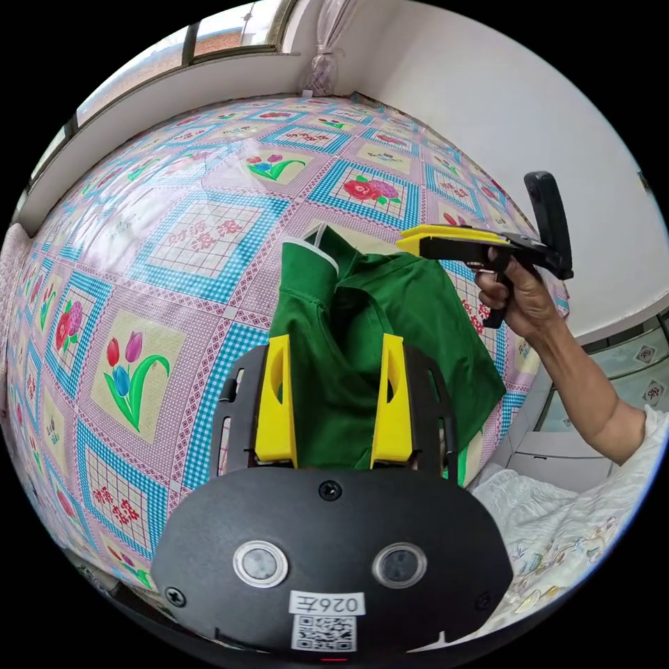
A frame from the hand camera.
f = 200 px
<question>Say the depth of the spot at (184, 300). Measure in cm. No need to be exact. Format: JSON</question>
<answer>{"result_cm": 22}</answer>
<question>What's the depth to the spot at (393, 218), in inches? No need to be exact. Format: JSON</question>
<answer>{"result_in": 13}</answer>
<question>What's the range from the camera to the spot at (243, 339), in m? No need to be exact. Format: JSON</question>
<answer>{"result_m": 0.22}</answer>
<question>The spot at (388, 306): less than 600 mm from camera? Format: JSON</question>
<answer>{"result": true}</answer>
